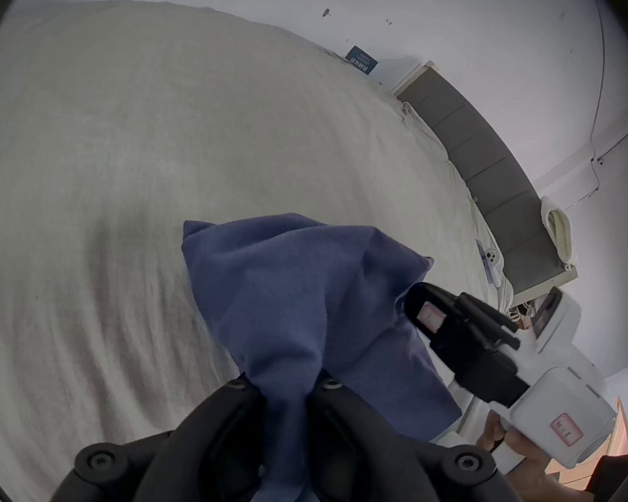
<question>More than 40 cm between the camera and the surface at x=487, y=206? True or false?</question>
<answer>true</answer>
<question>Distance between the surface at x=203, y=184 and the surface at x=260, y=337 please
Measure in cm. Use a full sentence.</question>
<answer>The surface at x=203, y=184 and the surface at x=260, y=337 sit about 12.5 cm from each other.</answer>
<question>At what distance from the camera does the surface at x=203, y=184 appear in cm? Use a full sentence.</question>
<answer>The surface at x=203, y=184 appears at a camera distance of 15.8 cm.</answer>
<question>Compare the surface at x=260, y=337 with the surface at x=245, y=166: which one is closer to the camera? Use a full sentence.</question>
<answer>The nearer to the camera, of the surface at x=260, y=337 and the surface at x=245, y=166, is the surface at x=260, y=337.</answer>
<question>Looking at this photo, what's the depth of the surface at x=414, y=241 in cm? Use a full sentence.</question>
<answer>The distance from the camera to the surface at x=414, y=241 is 34.7 cm.</answer>
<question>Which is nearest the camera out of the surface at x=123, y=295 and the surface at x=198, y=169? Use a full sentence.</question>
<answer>Between the surface at x=123, y=295 and the surface at x=198, y=169, the one that comes first in depth is the surface at x=123, y=295.</answer>
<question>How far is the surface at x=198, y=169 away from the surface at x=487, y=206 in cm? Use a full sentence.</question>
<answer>The 3D distance between the surface at x=198, y=169 and the surface at x=487, y=206 comes to 99.7 cm.</answer>
